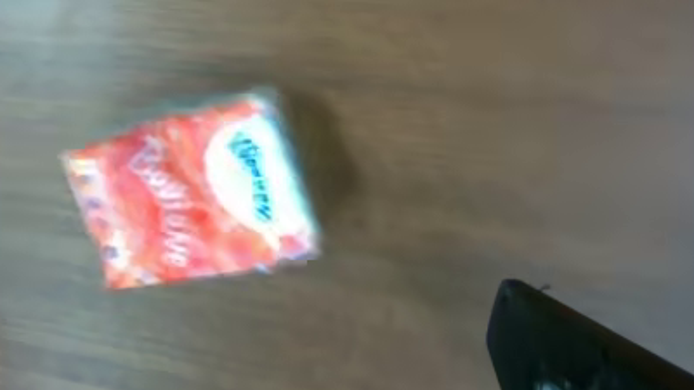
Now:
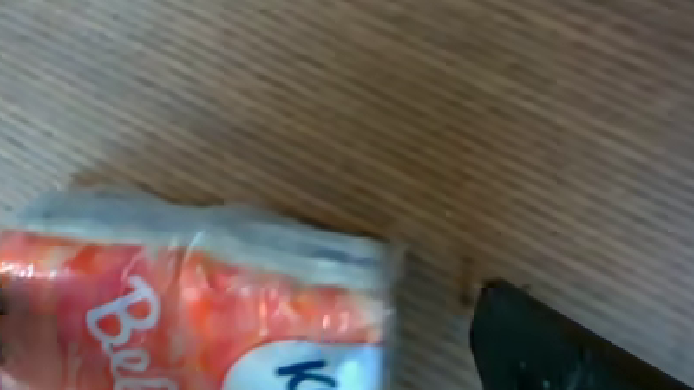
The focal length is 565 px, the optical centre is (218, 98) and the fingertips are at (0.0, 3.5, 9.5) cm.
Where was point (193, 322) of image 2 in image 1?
[179, 146]
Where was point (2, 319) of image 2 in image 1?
[88, 186]
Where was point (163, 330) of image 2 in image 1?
[167, 157]
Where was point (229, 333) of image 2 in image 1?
[197, 142]
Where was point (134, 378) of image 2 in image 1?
[161, 188]
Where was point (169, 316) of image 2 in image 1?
[167, 149]
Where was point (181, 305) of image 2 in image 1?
[171, 141]
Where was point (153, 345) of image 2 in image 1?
[165, 166]
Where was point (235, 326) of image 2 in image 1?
[198, 138]
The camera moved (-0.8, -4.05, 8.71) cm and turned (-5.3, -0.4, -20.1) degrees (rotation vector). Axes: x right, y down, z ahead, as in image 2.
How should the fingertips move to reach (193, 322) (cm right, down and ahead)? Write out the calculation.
Match in image 1: (179, 146)
Lens distortion: small
Corrected for the turn = (179, 146) rotated by (5.3, 0.4, 20.1) degrees = (178, 79)
Parallax in y = 79 - 322 = -243 px
Pixels from centre = 79 - 98 = -19 px
Depth = (focal length * move down - pixels from centre * move ahead) / parallax = (565 * (-4.05) - (-19) * 8.71) / (-243) = (-2288.25 - (-165.49)) / (-243) = -2122.76 / (-243) = 8.7 cm
Right of the camera = (x - centre x) * depth / focal length = (193 - 218) * 8.7 / 565 = -0.4 cm
Down from the camera = (y - centre y) * depth / focal length = (322 - 98) * 8.7 / 565 = 3.4 cm
Offset = (right, down, depth) - fingertips = (-0.4, 3.4, 8.7) - (0.0, 3.5, 9.5) = (-0.4, -0.1, -0.8) cm
Between the fingers? yes
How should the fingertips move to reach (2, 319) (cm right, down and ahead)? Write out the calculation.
Match in image 1: (88, 186)
Lens distortion: small
Corrected for the turn = (88, 186) rotated by (5.3, 0.4, 20.1) degrees = (80, 85)
Parallax in y = 85 - 319 = -234 px
Pixels from centre = 85 - 98 = -13 px
Depth = (focal length * move down - pixels from centre * move ahead) / parallax = (565 * (-4.05) - (-13) * 8.71) / (-234) = (-2288.25 - (-113.23)) / (-234) = -2175.02 / (-234) = 9.3 cm
Right of the camera = (x - centre x) * depth / focal length = (2 - 218) * 9.3 / 565 = -3.6 cm
Down from the camera = (y - centre y) * depth / focal length = (319 - 98) * 9.3 / 565 = 3.6 cm
Offset = (right, down, depth) - fingertips = (-3.6, 3.6, 9.3) - (0.0, 3.5, 9.5) = (-3.6, 0.1, -0.2) cm
Between the fingers? maybe
